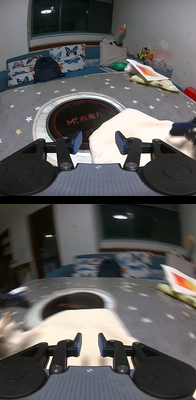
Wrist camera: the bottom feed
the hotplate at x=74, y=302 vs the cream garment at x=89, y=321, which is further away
hotplate

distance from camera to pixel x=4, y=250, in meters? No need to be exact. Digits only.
2.50

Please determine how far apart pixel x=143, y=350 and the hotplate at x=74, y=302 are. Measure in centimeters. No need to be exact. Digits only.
36

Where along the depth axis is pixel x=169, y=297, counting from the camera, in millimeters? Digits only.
385

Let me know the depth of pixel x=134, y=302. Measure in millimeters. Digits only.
363

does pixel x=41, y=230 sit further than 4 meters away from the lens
Nope.

